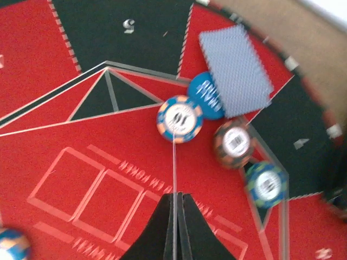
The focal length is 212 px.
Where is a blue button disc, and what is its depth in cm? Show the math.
Location: (205, 95)
Endpoints: (196, 76), (212, 119)
Span in pixels = √((212 − 196)² + (119 − 76)²) = 46 px
Physical span ≈ 4.6 cm
Depth = focal length × physical span ÷ span in pixels = 212 × 4.6 ÷ 46 = 21.2 cm
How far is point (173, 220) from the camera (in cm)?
7.0
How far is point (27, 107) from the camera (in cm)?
16.8
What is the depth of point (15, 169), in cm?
15.9
